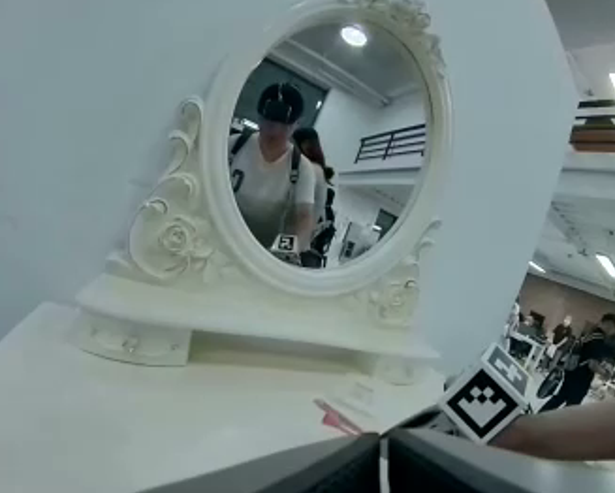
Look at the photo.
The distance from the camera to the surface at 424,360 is 602 mm.
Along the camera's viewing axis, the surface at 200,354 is 510 mm out.
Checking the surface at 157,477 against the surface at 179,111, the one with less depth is the surface at 157,477.
